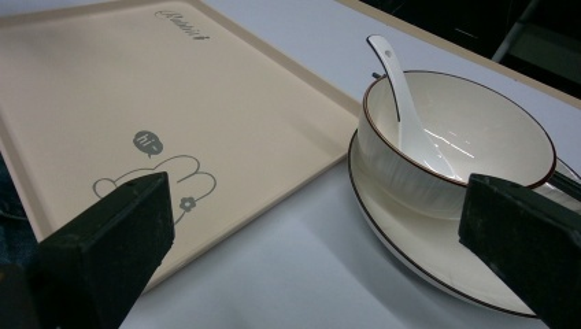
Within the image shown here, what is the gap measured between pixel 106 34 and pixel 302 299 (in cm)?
36.9

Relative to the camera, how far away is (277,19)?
17.20 inches

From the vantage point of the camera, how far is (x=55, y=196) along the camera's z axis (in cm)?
20.1

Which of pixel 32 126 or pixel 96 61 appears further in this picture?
pixel 96 61

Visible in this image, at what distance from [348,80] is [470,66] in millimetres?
191

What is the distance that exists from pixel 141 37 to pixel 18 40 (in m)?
0.124

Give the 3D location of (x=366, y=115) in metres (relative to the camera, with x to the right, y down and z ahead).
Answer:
(0.047, -0.030, 0.185)

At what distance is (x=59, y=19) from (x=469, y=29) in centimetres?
175.4

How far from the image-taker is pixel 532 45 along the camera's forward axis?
133.8 centimetres

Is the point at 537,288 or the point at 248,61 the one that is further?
the point at 248,61

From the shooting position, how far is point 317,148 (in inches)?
10.12

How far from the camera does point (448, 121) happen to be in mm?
233

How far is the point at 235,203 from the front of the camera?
213mm

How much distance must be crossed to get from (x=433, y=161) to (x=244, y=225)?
144mm

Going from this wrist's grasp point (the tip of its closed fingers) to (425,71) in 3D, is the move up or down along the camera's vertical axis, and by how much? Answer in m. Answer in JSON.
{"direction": "up", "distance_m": 0.076}

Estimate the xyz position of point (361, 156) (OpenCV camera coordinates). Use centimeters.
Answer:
(5.0, -0.5, 21.0)

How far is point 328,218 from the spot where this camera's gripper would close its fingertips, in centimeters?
10.9

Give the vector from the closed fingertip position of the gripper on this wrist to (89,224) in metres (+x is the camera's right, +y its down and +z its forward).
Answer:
(-0.049, 0.006, -0.053)

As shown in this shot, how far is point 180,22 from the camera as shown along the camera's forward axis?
15.52 inches

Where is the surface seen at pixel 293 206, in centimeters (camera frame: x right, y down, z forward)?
(0.3, 3.1, 21.8)

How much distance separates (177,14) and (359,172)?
0.360m

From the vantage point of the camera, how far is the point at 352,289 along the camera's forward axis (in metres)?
0.181

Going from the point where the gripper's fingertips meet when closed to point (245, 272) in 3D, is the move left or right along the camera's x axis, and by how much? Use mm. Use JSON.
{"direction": "left", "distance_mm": 36}

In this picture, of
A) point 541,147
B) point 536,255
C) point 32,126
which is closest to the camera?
point 536,255

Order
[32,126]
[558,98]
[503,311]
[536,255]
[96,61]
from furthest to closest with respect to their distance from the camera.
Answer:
[558,98], [96,61], [32,126], [503,311], [536,255]

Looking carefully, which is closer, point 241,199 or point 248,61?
point 241,199

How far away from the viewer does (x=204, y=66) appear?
0.328 meters
